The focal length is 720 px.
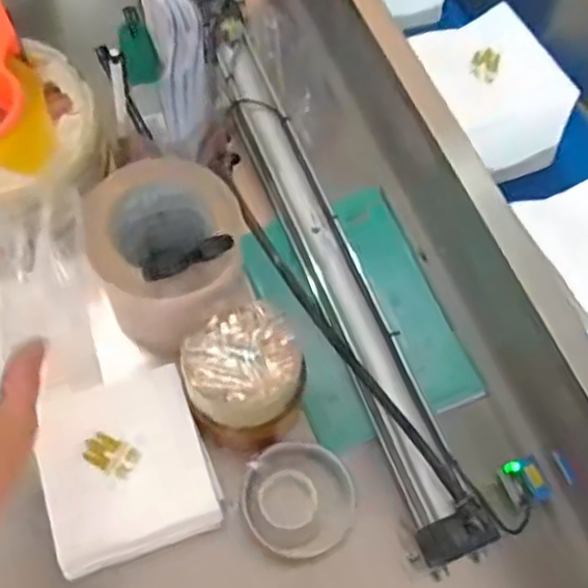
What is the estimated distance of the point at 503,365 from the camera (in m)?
0.596

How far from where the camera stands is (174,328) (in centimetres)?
54.7

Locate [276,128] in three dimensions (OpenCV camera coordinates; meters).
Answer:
(-0.016, -0.148, 0.643)

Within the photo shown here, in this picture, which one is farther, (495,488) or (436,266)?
(436,266)

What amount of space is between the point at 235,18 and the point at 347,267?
278 millimetres

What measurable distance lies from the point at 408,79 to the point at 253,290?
224 mm

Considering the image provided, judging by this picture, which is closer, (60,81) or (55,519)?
(55,519)

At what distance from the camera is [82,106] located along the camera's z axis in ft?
2.029

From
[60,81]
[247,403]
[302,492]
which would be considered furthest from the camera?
[60,81]

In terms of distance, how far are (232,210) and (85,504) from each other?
0.787 feet

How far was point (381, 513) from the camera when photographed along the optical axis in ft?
2.055

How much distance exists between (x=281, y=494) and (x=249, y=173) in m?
0.302

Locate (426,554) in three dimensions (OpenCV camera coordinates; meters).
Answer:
(0.098, 0.193, 0.531)

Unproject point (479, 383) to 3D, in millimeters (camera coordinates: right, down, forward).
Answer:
(151, 72, 585)

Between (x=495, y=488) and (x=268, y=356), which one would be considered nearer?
(x=268, y=356)

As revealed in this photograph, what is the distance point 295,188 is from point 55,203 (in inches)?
7.93

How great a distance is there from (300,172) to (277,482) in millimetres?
263

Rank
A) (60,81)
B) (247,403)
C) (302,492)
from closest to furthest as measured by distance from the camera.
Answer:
(247,403) → (302,492) → (60,81)

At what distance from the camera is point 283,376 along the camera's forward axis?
48.4 cm

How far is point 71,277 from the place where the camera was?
0.497m

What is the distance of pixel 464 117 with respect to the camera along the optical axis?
69.2 centimetres

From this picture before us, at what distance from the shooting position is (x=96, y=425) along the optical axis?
1.729 ft

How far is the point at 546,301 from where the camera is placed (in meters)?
0.457
